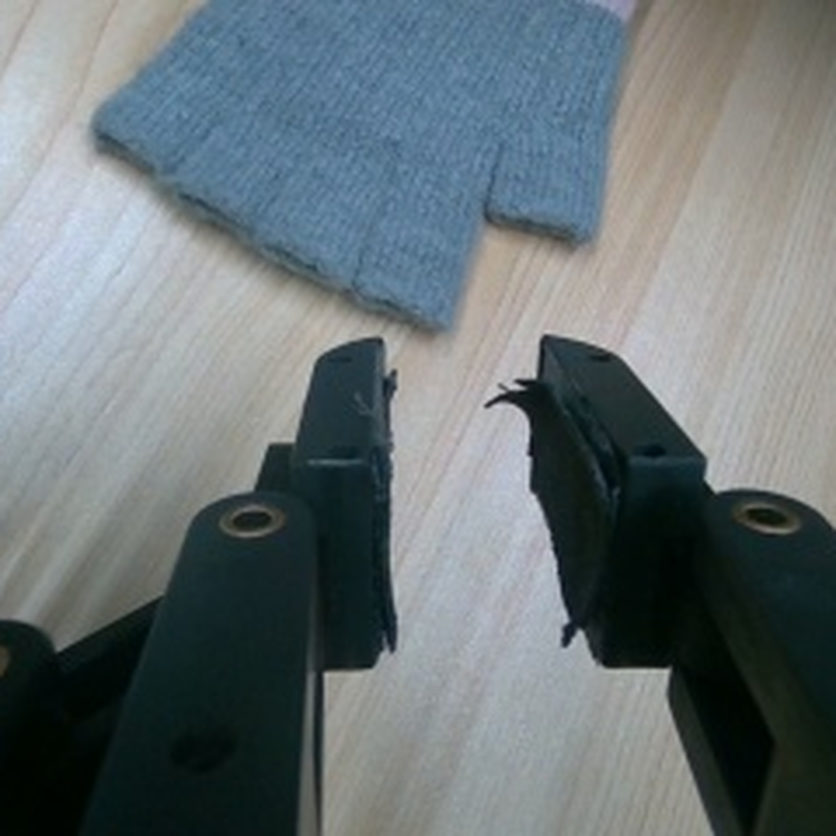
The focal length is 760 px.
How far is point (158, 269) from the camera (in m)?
0.167
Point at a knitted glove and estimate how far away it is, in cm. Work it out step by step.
Location: (346, 123)
Edges: (137, 163), (604, 163)
Apparent size = 604 − 137 = 467 px
True size ≈ 11.9 cm
Distance = focal length × true size ÷ apparent size = 760 × 11.9 ÷ 467 = 19.4 cm
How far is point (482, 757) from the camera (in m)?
0.153
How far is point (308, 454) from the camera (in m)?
0.082
